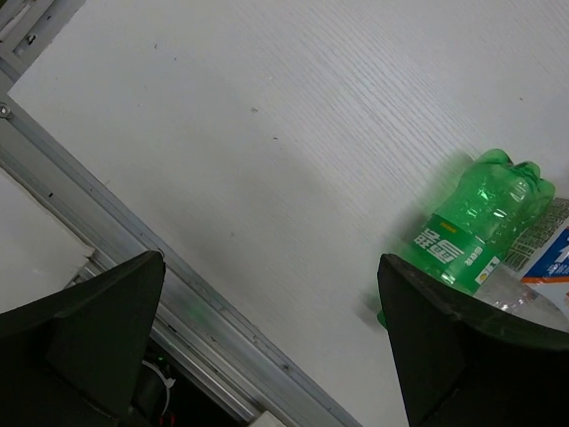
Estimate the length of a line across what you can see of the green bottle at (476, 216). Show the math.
Actual size ≈ 5.5 cm
Edges: (450, 196), (512, 244)
Size in the image = √((512 - 450)² + (244 - 196)²) = 78 px
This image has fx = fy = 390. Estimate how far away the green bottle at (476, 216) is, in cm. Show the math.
Distance from the camera = focal length × actual size / size in the image = 390 × 5.5 / 78 = 27.5 cm
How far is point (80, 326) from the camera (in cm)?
9.0
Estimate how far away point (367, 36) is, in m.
0.307
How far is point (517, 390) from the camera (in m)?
0.062
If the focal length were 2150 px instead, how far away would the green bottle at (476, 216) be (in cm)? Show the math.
Distance from the camera = focal length × actual size / size in the image = 2150 × 5.5 / 78 = 151.6 cm
